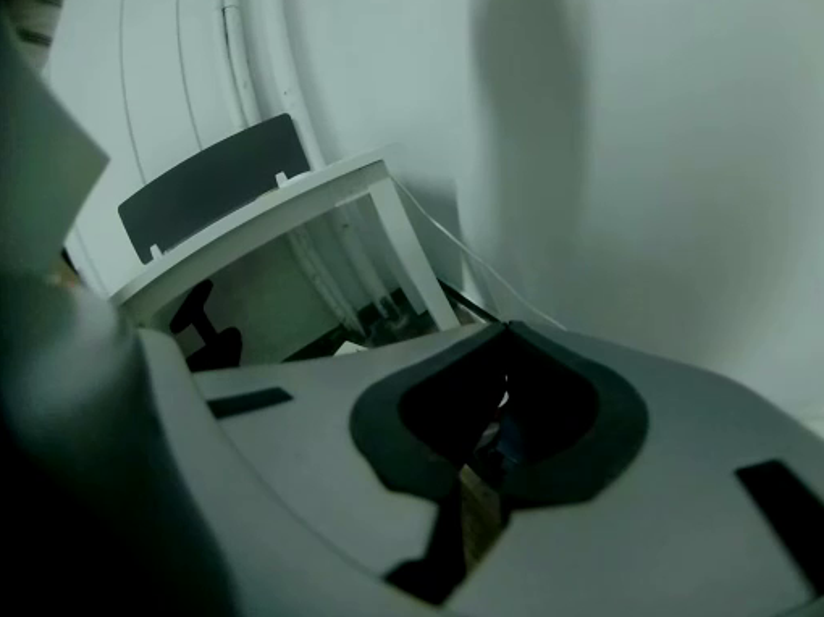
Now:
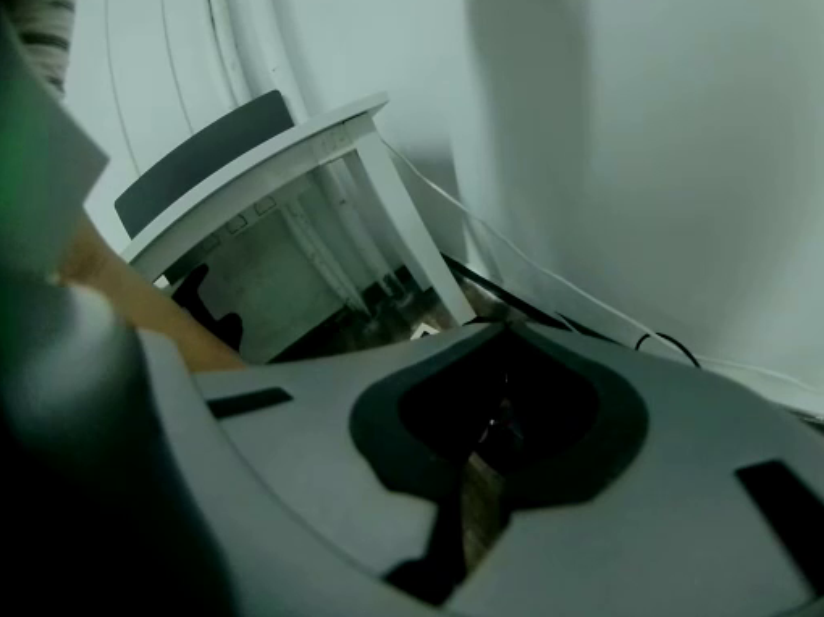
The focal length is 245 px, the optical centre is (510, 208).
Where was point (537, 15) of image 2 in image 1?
[542, 95]
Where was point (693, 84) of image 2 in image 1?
[672, 175]
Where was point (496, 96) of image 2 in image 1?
[501, 156]
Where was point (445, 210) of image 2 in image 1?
[445, 246]
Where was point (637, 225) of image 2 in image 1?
[619, 279]
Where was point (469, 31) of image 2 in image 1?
[479, 95]
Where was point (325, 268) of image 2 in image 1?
[324, 289]
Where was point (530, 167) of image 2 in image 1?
[528, 220]
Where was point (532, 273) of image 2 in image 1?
[525, 309]
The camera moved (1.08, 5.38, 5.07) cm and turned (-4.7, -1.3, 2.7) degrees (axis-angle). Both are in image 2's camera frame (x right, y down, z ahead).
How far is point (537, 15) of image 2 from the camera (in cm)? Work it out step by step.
In image 1: (542, 95)
Lens distortion: too large to triangulate
Depth ≈ 25.8 cm
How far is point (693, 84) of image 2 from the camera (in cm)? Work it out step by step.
In image 1: (672, 175)
Lens distortion: too large to triangulate
Depth ≈ 19.2 cm
